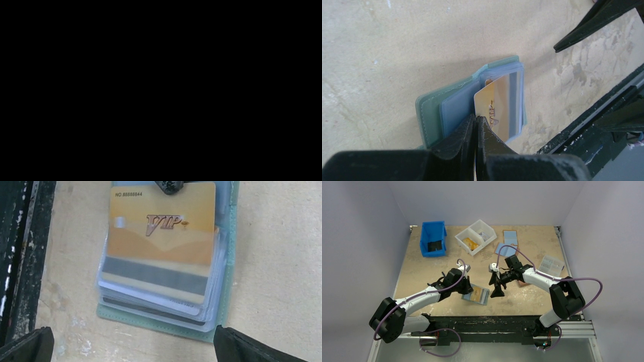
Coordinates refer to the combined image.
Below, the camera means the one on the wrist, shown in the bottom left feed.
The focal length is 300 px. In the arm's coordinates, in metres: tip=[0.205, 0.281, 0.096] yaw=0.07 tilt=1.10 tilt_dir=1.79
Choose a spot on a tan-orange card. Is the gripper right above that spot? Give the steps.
Tan-orange card: at (164, 233)
Where the gripper would land: (164, 354)
Error right in the picture ≈ 0.011 m
Error up in the picture ≈ 0.079 m
Picture right, in the arm's axes = (cos(yaw), sin(yaw)) = (cos(0.07), sin(0.07)) = (0.998, 0.070)
Picture up, in the arm's axes = (-sin(yaw), cos(yaw)) = (-0.070, 0.998)
Move = error right × picture right + error up × picture up = 0.011 × (0.998, 0.070) + 0.079 × (-0.070, 0.998) = (0.005, 0.080) m
Goal = tip + move = (0.205, 0.281) + (0.005, 0.080) = (0.210, 0.361) m
Distance to move = √(0.005² + 0.080²) = 0.080 m
Lined up (within 0.02 m)? 0.080 ≥ 0.02, so no
